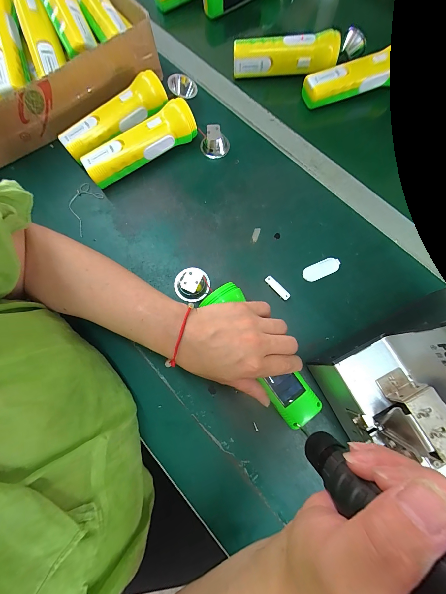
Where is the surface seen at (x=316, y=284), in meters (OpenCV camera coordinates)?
(0.122, -0.017, 0.316)

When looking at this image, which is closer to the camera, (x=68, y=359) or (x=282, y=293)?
(x=68, y=359)

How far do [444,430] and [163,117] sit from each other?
18.13 inches

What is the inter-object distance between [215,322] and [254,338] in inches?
1.57

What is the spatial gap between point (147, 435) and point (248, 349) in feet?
0.533

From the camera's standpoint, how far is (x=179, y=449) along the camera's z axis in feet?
0.880

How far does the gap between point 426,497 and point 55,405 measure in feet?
0.746

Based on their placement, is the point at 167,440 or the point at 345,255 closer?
the point at 167,440

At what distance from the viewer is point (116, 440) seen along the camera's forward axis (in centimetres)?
22.4

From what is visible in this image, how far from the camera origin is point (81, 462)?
193 millimetres

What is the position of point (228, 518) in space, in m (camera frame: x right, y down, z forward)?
(0.005, 0.230, 0.250)

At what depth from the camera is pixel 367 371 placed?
0.211 meters

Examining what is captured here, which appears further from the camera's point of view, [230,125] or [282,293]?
[230,125]

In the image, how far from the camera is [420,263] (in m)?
0.322

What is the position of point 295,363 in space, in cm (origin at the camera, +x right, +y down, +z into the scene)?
(7.3, 6.7, 24.2)

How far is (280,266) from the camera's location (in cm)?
32.1

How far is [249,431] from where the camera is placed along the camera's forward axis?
271 millimetres

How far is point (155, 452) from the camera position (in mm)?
266

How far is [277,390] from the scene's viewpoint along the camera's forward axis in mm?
250

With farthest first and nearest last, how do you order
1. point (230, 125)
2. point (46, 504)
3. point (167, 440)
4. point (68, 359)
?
point (230, 125) > point (167, 440) > point (68, 359) > point (46, 504)

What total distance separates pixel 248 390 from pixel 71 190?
14.93 inches

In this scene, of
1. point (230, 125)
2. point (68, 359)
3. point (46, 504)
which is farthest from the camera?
point (230, 125)
